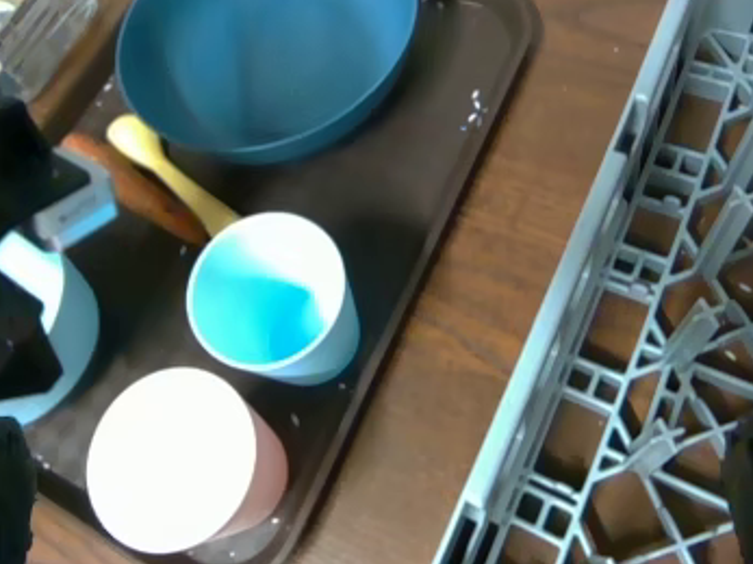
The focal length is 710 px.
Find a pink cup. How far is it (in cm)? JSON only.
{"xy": [185, 456], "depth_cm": 30.5}
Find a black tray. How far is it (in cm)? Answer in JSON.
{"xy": [378, 187], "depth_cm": 43.7}
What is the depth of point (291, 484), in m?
0.368
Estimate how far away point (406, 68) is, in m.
0.472
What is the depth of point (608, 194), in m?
0.299
